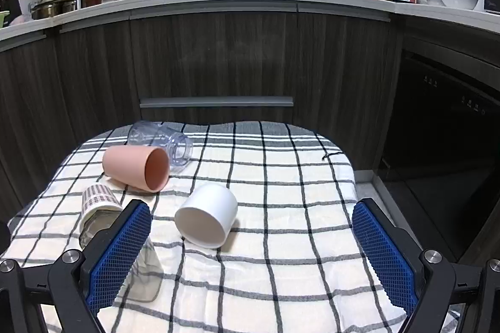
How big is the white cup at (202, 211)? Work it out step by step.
Real size ≈ 6.2 cm
Edge pixels: (183, 202), (231, 226)
Size in the image = √((231 - 183)² + (226 - 202)²) = 54 px
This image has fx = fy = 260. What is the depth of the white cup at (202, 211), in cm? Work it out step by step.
Depth = focal length × real size / size in the image = 260 × 6.2 / 54 = 29.9 cm
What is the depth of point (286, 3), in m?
0.788
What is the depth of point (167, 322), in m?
0.201
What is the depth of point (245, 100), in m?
0.941
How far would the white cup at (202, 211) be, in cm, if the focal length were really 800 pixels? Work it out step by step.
Depth = focal length × real size / size in the image = 800 × 6.2 / 54 = 91.9 cm
